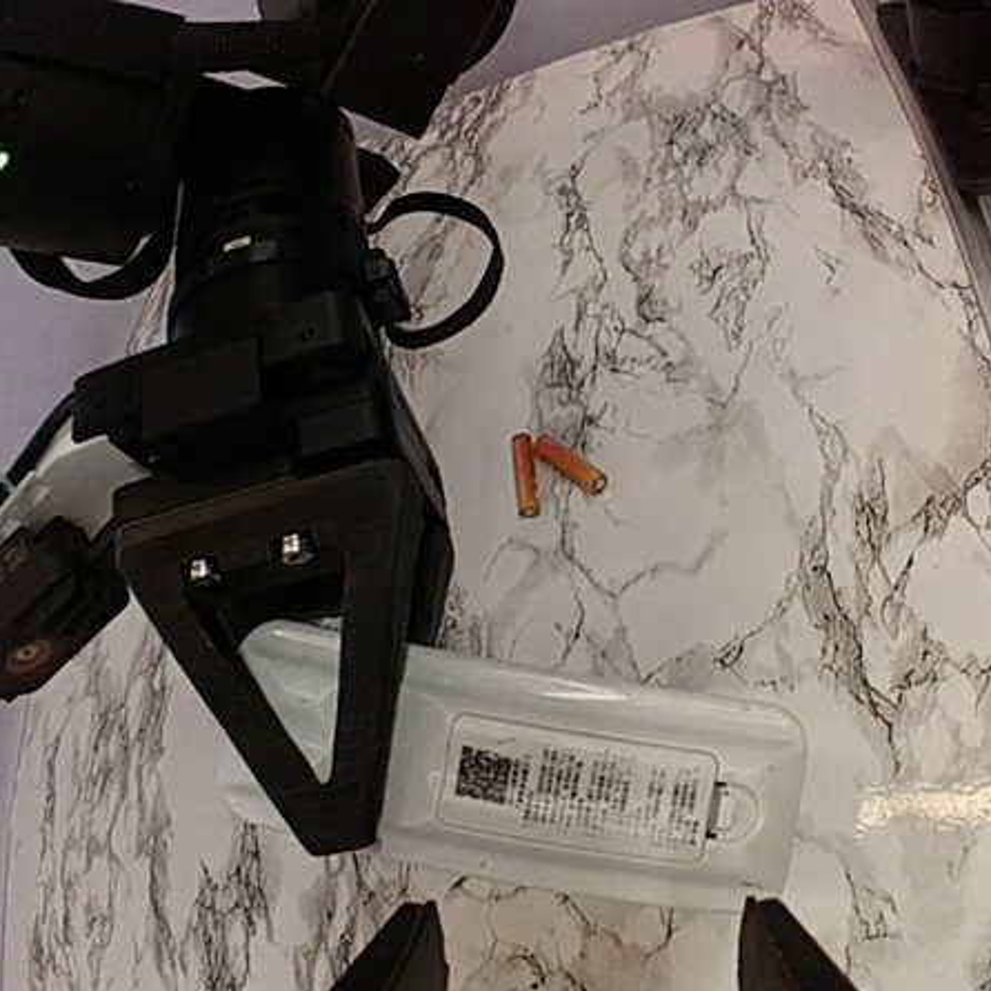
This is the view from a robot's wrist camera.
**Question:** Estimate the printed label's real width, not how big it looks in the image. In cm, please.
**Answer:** 2.3 centimetres

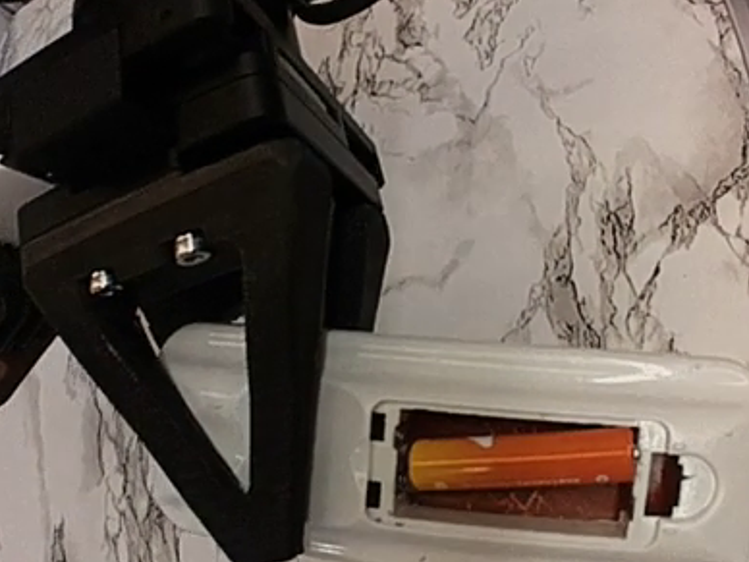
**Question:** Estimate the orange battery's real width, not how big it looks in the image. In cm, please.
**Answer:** 1.0 centimetres

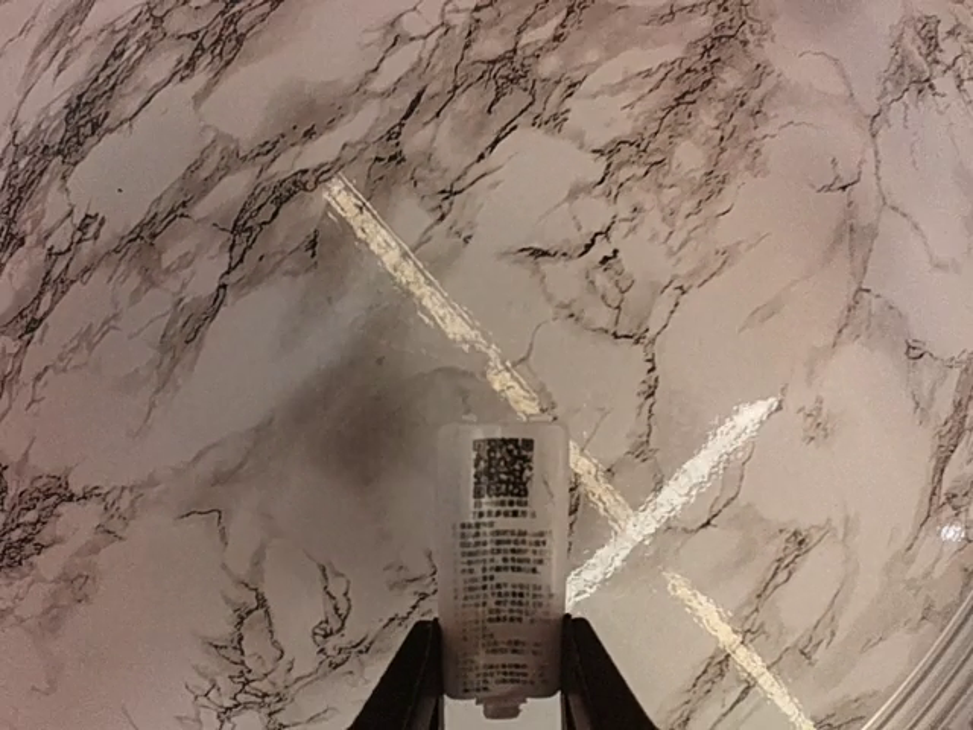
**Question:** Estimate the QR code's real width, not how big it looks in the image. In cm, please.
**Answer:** 1.0 centimetres

